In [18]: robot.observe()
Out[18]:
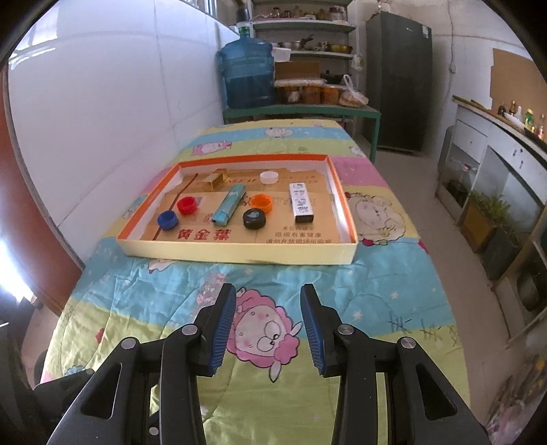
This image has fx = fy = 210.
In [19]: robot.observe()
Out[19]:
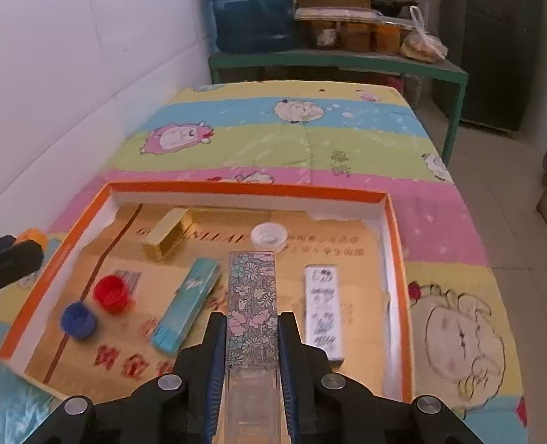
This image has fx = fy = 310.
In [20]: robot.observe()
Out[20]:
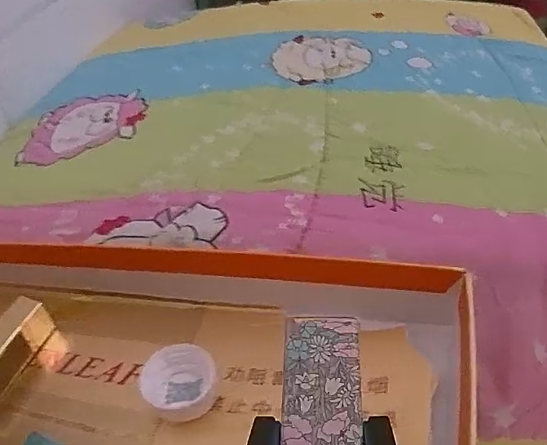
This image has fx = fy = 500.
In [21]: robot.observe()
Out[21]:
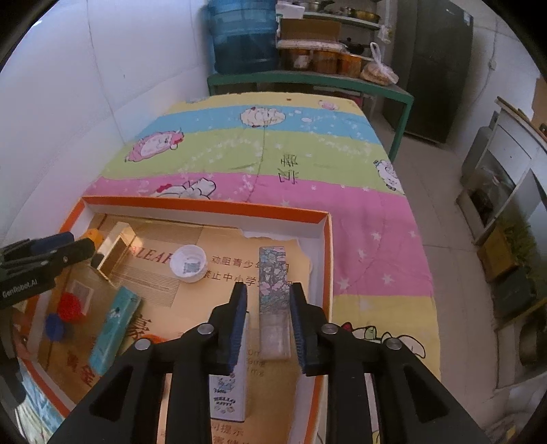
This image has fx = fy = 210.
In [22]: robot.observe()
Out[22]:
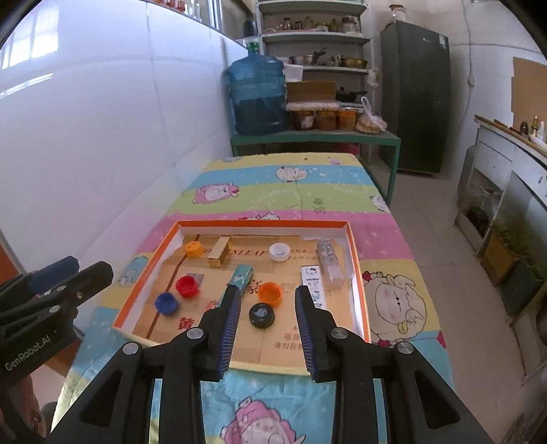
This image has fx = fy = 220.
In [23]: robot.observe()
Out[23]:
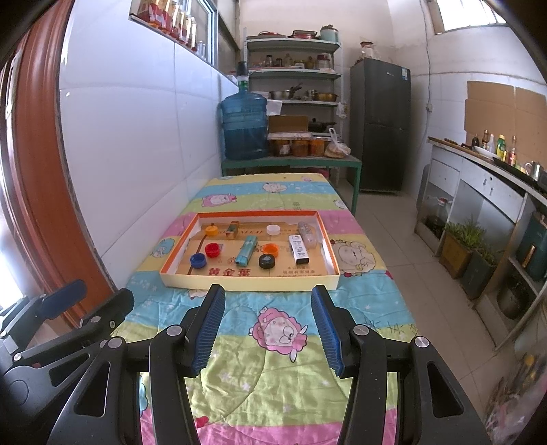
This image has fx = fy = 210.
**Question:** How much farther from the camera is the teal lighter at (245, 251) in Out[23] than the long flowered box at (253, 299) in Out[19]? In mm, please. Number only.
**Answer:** 282

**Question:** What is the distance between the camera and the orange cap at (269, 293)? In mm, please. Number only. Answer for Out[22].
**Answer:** 264

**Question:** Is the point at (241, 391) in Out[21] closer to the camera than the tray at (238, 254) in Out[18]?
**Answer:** yes

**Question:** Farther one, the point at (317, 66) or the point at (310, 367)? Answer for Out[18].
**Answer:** point at (317, 66)

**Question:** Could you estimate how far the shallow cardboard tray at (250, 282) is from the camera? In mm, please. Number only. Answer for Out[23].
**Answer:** 320

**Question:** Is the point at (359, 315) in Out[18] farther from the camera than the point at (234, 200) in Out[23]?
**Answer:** no

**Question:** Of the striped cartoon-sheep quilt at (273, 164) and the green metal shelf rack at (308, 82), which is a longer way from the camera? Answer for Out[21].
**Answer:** green metal shelf rack

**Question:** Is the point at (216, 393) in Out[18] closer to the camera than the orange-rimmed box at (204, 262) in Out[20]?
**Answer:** yes

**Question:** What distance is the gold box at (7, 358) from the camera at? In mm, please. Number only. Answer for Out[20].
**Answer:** 201

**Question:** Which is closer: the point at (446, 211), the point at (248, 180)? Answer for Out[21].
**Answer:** point at (248, 180)

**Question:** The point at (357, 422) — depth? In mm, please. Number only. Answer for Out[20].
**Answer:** 110

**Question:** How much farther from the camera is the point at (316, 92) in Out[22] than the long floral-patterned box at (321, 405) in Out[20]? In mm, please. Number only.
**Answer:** 833

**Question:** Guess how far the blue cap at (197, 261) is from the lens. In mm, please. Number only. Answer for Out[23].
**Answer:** 388

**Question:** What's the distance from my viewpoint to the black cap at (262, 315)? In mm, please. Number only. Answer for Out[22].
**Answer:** 234

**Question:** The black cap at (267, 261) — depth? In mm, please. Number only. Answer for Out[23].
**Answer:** 377

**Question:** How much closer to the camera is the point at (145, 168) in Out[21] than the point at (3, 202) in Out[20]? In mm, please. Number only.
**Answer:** 61

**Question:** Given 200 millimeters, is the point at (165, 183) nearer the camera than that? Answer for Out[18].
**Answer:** no

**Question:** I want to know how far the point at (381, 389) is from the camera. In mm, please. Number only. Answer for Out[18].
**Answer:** 123

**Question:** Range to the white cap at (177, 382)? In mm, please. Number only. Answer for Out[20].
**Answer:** 185

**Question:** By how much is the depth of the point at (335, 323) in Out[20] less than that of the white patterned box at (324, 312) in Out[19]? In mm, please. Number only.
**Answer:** 80

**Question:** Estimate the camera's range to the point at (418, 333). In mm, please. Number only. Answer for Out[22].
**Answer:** 197

